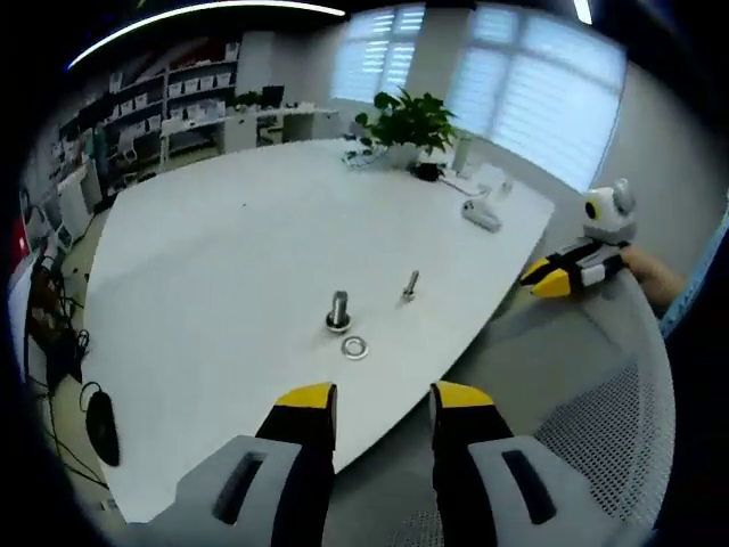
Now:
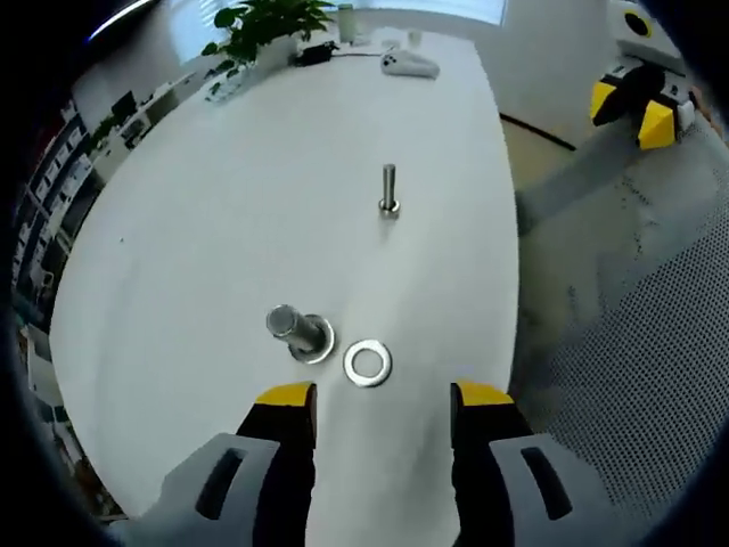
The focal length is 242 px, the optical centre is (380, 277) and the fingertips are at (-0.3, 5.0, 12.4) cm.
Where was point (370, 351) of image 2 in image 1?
[359, 344]
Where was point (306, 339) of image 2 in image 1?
[339, 316]
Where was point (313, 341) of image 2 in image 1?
[342, 318]
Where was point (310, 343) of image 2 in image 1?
[338, 320]
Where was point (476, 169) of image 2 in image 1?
[470, 300]
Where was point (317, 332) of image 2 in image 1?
[345, 316]
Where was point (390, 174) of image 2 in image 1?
[414, 276]
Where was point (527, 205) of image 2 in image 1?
[489, 334]
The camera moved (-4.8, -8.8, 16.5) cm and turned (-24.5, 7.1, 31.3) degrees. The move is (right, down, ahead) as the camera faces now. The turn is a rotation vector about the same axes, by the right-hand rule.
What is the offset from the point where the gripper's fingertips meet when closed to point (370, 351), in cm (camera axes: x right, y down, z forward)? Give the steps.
Same point in image 1: (359, 344)
Lens distortion: small
With the camera's turn undone = (359, 344) rotated by (24.5, -7.1, -31.3) degrees = (340, 253)
Disparity in y = 253 - 351 = -98 px
Pixels from centre = 253 - 277 = -24 px
Depth = (focal length × move down - pixels from centre × move ahead) / disparity = (242 × (-8.8) - (-24) × 16.5) / (-98) = (-2129.6 - (-396)) / (-98) = -1733.6 / (-98) = 17.7 cm
Right of the camera ≈ -0.8 cm
Down from the camera ≈ 5.6 cm
Offset = (right, down, depth) - fingertips = (-0.8, 5.6, 17.7) - (-0.3, 5.0, 12.4) = (-0.5, 0.6, 5.3) cm
If I closed now, would that point be between the fingertips? no
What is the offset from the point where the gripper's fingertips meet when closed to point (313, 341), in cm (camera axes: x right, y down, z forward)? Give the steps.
Same point in image 1: (342, 318)
Lens distortion: small
With the camera's turn undone = (342, 318) rotated by (24.5, -7.1, -31.3) degrees = (311, 240)
Disparity in y = 240 - 341 = -101 px
Pixels from centre = 240 - 277 = -37 px
Depth = (focal length × move down - pixels from centre × move ahead) / disparity = (242 × (-8.8) - (-37) × 16.5) / (-101) = (-2129.6 - (-610.5)) / (-101) = -1519.1 / (-101) = 15.0 cm
Right of the camera ≈ -4.4 cm
Down from the camera ≈ 4.2 cm
Offset = (right, down, depth) - fingertips = (-4.4, 4.2, 15.0) - (-0.3, 5.0, 12.4) = (-4.1, -0.8, 2.6) cm
If I closed now, would that point be between the fingertips? no
